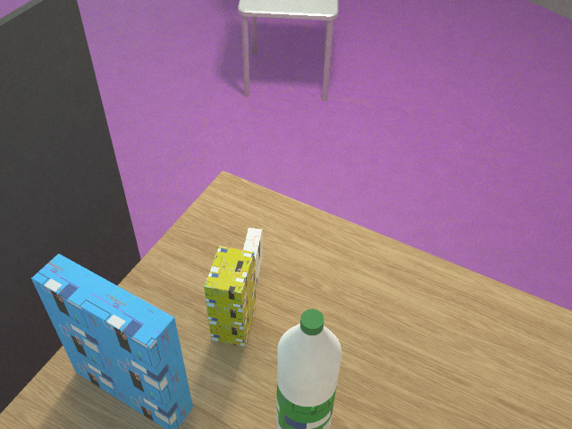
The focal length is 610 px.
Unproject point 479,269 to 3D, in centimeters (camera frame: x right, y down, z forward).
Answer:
(72.6, 20.6, 230.6)

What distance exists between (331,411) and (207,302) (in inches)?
10.53

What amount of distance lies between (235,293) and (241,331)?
110 millimetres

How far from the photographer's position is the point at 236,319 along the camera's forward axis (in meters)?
1.04

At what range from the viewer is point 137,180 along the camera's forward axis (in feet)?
8.52

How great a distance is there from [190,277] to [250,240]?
0.15 metres

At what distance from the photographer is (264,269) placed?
1226 mm

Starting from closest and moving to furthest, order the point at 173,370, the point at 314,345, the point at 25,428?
the point at 314,345 → the point at 173,370 → the point at 25,428

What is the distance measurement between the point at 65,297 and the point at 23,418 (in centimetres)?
30.2

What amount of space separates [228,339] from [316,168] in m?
1.65

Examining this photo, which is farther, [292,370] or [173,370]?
[173,370]

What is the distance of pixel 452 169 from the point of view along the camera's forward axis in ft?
8.79

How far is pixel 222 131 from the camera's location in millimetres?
2827

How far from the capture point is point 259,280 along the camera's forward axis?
3.962 feet

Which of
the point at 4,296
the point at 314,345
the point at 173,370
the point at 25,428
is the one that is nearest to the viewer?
the point at 314,345

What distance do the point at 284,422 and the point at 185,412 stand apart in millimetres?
176

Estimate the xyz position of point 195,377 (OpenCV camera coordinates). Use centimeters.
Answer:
(-15.7, 28.2, 106.3)

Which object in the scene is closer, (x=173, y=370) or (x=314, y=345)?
(x=314, y=345)

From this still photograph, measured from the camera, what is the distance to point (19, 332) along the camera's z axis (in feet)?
5.05

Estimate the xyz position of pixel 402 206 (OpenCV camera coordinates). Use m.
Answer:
(0.479, -0.035, 2.524)

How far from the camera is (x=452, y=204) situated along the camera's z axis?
2.54m

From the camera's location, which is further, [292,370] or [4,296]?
[4,296]

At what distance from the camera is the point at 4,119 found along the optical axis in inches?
49.06
